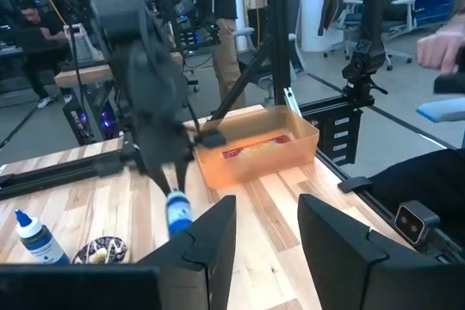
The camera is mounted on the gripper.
**Would cropping away the right half of the photo leave the small bottle @ (39, 241) in it?**
yes

**If an object at the centre and the small bottle @ (39, 241) were listed from right to left, would the small bottle @ (39, 241) be listed after or before the centre object?**
after

